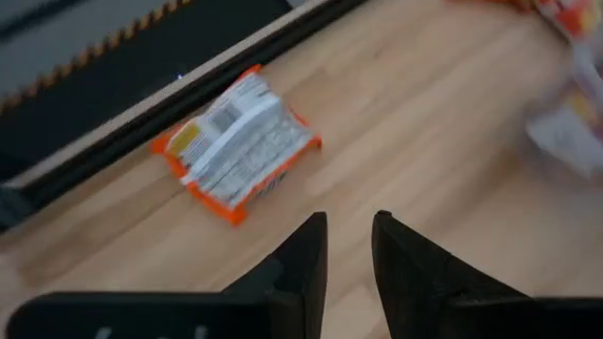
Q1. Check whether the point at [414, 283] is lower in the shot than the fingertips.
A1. Yes.

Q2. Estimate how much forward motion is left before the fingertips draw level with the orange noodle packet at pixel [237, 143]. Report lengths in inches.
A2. 8.9 inches.

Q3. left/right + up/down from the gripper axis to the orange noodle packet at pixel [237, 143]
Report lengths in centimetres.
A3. Left: 9.5 centimetres, down: 3.2 centimetres.

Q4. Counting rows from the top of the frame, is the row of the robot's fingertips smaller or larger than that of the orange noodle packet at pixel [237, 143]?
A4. Larger.

